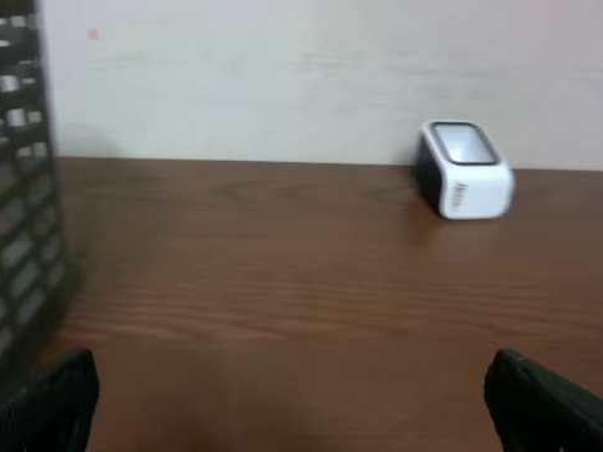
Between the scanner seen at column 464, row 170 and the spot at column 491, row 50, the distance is 198 millimeters.
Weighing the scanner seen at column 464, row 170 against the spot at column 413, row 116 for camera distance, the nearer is the scanner seen at column 464, row 170.
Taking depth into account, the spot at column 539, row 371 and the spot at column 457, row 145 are 455 millimeters apart.
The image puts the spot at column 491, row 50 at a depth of 541 millimeters.
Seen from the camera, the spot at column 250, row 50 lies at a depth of 502 millimeters.
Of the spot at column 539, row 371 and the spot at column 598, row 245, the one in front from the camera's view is the spot at column 539, row 371.
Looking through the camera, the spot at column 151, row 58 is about 492 millimeters away.
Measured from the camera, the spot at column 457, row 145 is 494 millimeters away.
